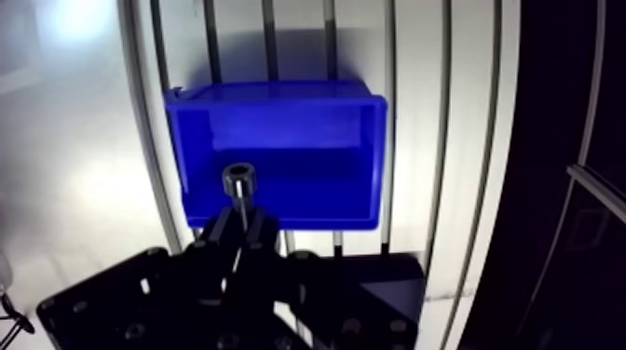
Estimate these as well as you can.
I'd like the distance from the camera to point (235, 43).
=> 0.279 m
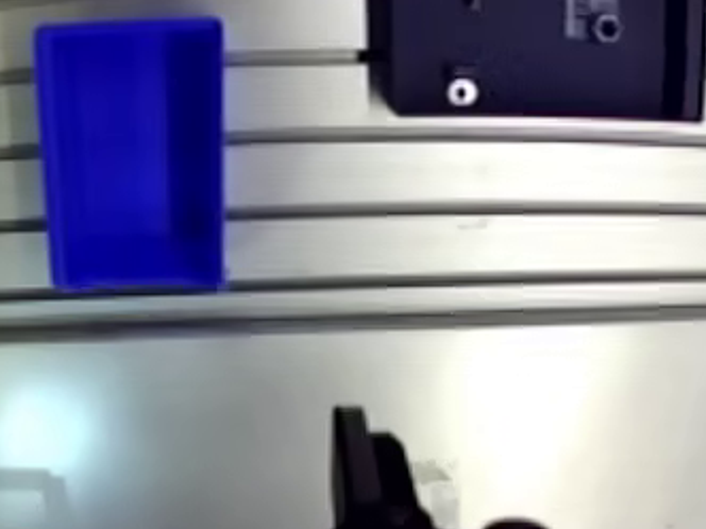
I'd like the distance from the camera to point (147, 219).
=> 0.516 m
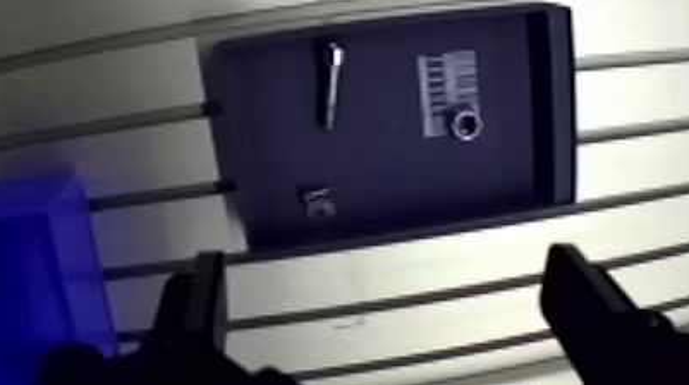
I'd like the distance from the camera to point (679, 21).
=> 0.402 m
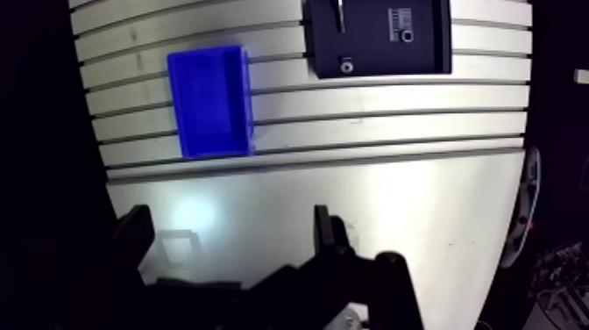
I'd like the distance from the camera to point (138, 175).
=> 0.573 m
